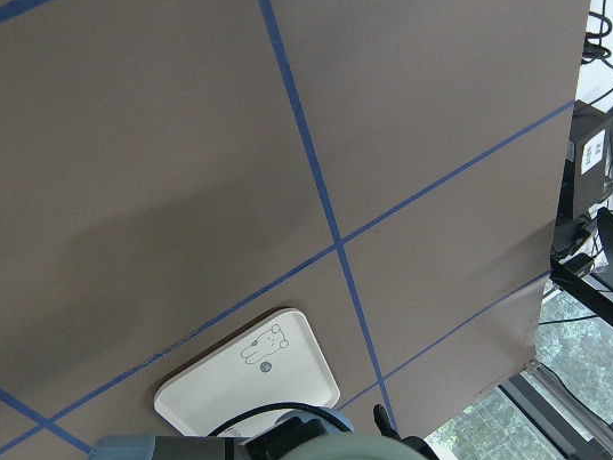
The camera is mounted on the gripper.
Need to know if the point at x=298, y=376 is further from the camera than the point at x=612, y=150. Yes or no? No
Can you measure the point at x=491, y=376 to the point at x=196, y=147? 1005 mm
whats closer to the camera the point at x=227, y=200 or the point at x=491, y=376 The point at x=227, y=200
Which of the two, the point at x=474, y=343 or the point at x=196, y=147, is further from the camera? The point at x=474, y=343
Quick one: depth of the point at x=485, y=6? 555 mm
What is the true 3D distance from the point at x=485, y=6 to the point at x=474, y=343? 702 mm
